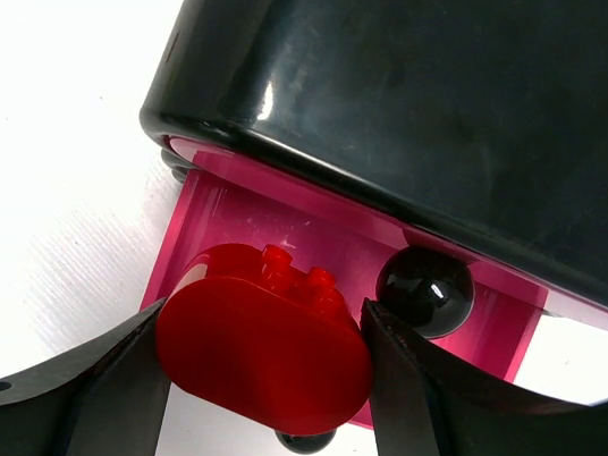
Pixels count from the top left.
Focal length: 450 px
1. For the shortest reach from an image edge to the dark shiny round knob, should the arm enter from the left or right edge?
A. right
B. left
A. right
2. Reading across the image the way English is read, which one comes earlier, the dark shiny round knob or the red brick located at (267, 361)?
A. the dark shiny round knob
B. the red brick
B. the red brick
3. Which way should the gripper drift, right or left, to bump into the pulled-out pink drawer located at (199, 213)?
A. left
B. right
A. left
